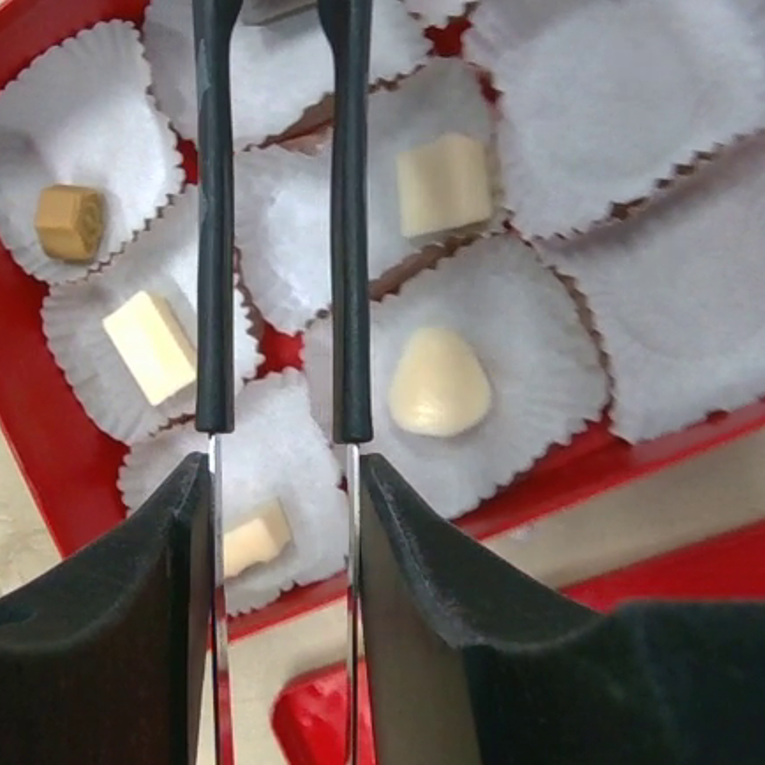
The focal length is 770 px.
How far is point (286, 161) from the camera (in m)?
0.253
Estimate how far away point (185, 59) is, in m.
0.262
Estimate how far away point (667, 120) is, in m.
0.214
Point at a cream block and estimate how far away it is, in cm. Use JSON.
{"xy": [150, 346], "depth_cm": 26.7}
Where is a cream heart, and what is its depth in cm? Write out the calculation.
Location: (439, 383)
Endpoints: (435, 435), (447, 328)
Size in the image = √((447 − 435)² + (435 − 328)²) = 108 px
Actual size ≈ 3.3 cm
Depth = focal length × actual size ÷ size in the image = 770 × 3.3 ÷ 108 = 23.5 cm
